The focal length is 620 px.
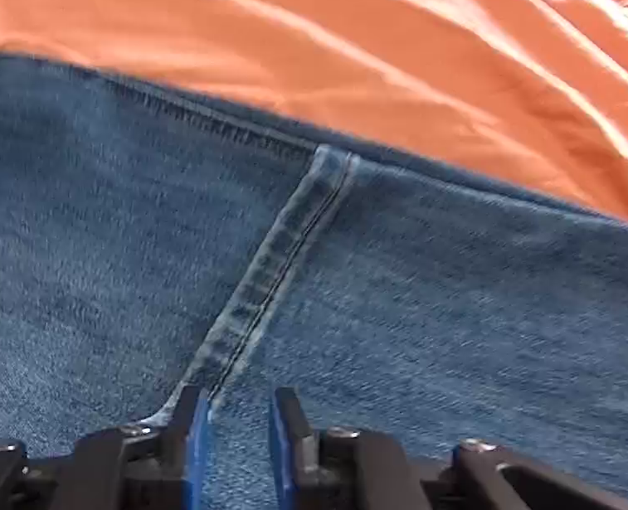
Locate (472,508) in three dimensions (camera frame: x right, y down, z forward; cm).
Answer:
(2.2, 3.3, 7.5)

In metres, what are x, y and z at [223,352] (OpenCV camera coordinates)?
(-0.028, 0.031, 0.191)

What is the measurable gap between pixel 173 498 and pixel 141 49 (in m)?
0.272

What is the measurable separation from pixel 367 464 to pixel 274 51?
0.262 meters

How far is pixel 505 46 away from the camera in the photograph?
0.319m

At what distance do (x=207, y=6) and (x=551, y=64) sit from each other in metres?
0.201

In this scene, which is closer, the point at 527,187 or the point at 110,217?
the point at 110,217

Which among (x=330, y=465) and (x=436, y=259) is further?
(x=436, y=259)

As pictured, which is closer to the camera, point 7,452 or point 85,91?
point 7,452

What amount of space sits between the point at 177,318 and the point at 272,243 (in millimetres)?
45

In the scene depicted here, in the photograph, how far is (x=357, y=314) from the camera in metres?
0.205

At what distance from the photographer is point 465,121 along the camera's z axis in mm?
284

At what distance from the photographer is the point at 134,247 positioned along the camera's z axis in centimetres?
21.2

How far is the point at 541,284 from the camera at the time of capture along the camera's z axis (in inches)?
8.64

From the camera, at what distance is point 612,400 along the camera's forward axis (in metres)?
0.190

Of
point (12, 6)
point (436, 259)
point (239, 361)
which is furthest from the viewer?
point (12, 6)

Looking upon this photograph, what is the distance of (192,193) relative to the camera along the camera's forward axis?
0.759 ft

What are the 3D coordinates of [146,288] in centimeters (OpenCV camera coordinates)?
(-5.7, 1.1, 20.3)

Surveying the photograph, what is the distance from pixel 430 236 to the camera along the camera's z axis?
230 mm

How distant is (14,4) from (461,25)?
27.2 centimetres

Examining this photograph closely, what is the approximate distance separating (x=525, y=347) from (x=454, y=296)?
3.1 centimetres

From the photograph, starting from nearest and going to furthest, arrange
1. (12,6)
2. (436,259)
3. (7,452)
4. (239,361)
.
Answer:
(7,452), (239,361), (436,259), (12,6)

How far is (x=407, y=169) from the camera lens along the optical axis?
25.0 cm
